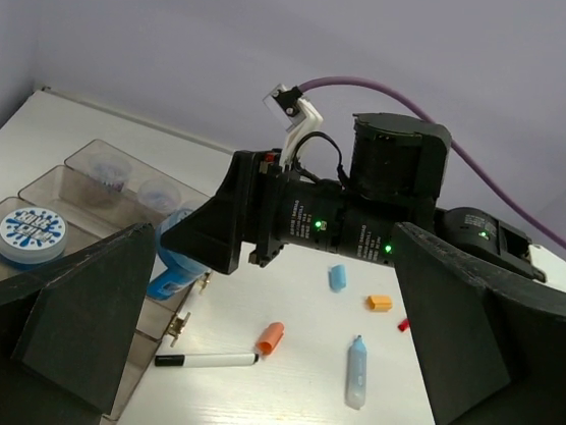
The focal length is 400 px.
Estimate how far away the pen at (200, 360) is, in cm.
47.8
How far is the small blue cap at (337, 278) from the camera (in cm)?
66.2
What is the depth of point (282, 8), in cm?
67.7
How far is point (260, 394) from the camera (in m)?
0.457
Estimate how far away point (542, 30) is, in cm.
73.1
